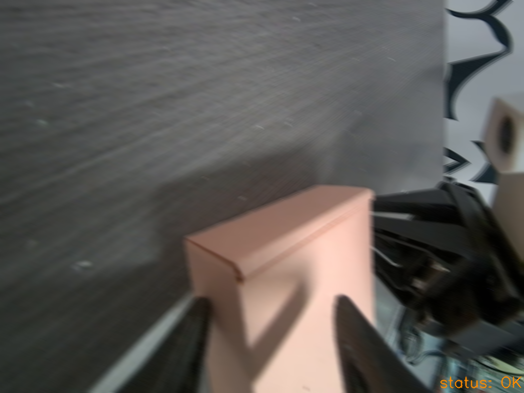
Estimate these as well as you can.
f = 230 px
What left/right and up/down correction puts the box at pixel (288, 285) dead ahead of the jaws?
right 0.3 in, up 0.5 in
